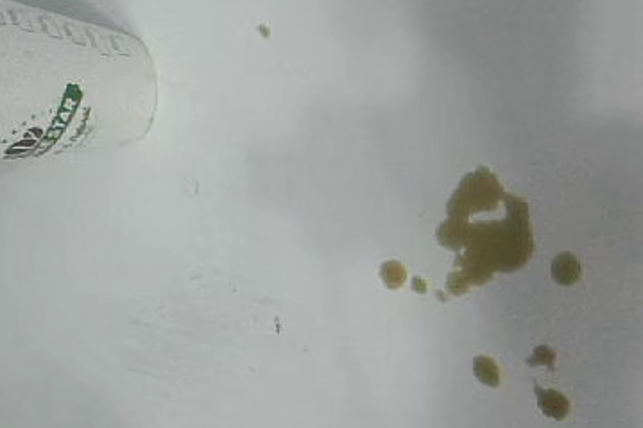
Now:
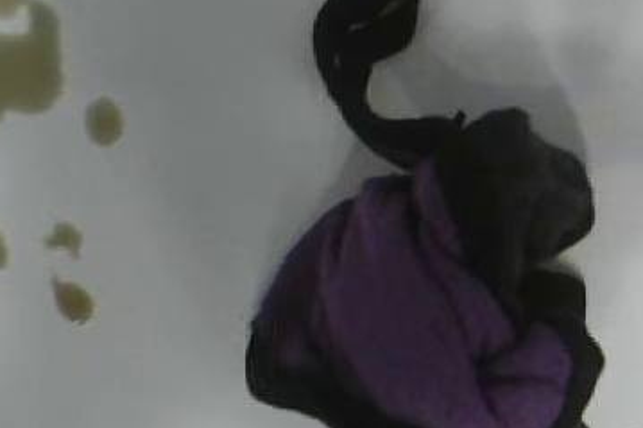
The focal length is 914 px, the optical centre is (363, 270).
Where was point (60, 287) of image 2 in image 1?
[541, 394]
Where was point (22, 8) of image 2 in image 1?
[500, 202]
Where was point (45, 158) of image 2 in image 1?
[523, 301]
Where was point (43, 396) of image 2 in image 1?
out of view
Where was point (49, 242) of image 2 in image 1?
[530, 361]
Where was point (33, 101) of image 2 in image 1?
[512, 263]
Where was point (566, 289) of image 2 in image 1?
out of view
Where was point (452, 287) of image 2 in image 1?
out of view
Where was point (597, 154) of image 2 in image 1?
out of view
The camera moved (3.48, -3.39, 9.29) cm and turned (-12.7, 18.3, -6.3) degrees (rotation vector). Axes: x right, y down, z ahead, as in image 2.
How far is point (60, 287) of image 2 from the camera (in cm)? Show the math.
In image 1: (541, 394)
Lens distortion: small
Corrected for the turn = (541, 394) rotated by (12.7, -18.3, 6.3) degrees = (242, 191)
Shift in x = 242 - 60 = 182 px
Pixels from centre = 242 - 363 = -121 px
Depth = (focal length * move right - pixels from centre * move ahead) / shift = (914 * 3.48 - (-121) * 9.29) / 182 = (3180.72 - (-1124.09)) / 182 = 4304.81 / 182 = 23.7 cm
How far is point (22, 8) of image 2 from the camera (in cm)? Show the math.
In image 1: (500, 202)
Lens distortion: small
Corrected for the turn = (500, 202) rotated by (12.7, -18.3, 6.3) degrees = (223, -11)
Shift in x = 223 - 22 = 201 px
Pixels from centre = 223 - 363 = -140 px
Depth = (focal length * move right - pixels from centre * move ahead) / shift = (914 * 3.48 - (-140) * 9.29) / 201 = (3180.72 - (-1300.6)) / 201 = 4481.32 / 201 = 22.3 cm
